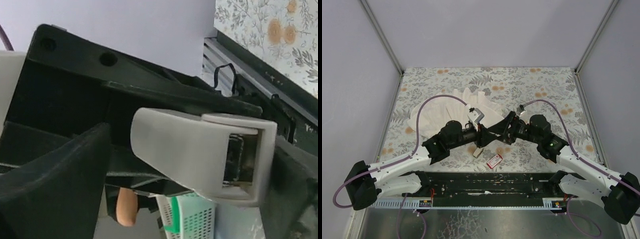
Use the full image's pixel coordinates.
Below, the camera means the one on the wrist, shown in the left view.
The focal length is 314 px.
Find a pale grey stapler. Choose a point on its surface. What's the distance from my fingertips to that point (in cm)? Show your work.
Where the fingertips would meet: pixel (179, 130), depth ~ 14.9 cm
Pale grey stapler: pixel (202, 150), depth ~ 10.5 cm
Ahead = object depth - fingertip depth = 10.5 - 14.9 = -4.4 cm
Right of the fingertips ~ 0.8 cm
Down from the fingertips ~ 0.1 cm
Total distance = sqrt(ahead**2 + right**2 + down**2) = sqrt((-4.4)**2 + 0.8**2 + 0.1**2) = 4.5 cm
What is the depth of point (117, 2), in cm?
70.6
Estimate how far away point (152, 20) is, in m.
0.74
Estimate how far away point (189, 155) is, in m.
0.11
